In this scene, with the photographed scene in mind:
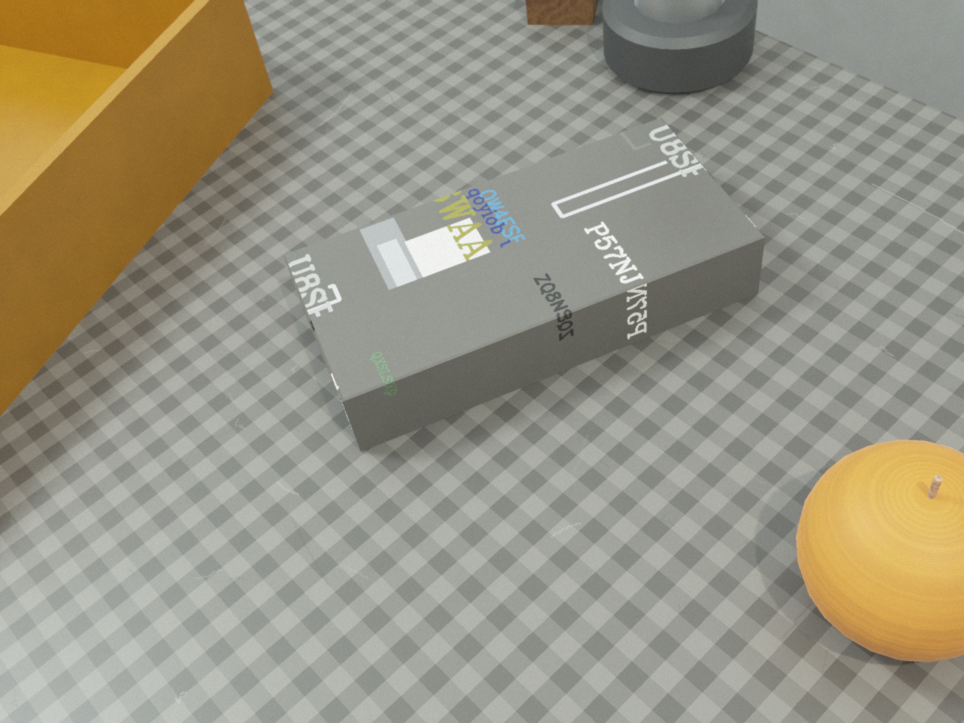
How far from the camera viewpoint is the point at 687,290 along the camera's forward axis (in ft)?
1.469

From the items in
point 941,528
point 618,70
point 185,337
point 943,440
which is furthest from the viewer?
point 618,70

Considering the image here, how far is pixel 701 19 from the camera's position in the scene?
1.789ft

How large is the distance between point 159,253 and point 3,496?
0.480ft

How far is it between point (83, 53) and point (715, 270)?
42.2 centimetres

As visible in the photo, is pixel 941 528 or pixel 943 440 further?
pixel 943 440

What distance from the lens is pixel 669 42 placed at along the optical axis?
21.22 inches

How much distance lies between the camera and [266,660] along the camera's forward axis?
388 mm

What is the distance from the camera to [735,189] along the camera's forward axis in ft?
1.685

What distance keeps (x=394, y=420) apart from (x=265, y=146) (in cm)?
21.9

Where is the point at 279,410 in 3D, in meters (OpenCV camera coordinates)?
(-0.088, 0.022, 0.461)

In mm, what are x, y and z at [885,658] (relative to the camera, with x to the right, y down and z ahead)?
(139, 102, 361)

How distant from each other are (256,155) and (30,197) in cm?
14.1

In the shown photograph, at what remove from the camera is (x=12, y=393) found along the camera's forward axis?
481 millimetres

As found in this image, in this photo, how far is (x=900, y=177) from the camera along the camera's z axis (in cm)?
50.5

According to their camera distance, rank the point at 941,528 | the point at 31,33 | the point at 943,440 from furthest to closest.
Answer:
the point at 31,33 > the point at 943,440 > the point at 941,528

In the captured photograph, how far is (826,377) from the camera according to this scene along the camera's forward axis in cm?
43.8

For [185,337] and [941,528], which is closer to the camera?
[941,528]

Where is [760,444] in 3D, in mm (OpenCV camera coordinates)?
(111, 33, 421)

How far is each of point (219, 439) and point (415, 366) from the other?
0.099m

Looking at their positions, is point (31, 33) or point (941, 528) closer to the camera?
point (941, 528)

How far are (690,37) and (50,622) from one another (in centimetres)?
40.3

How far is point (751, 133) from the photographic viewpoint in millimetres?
538
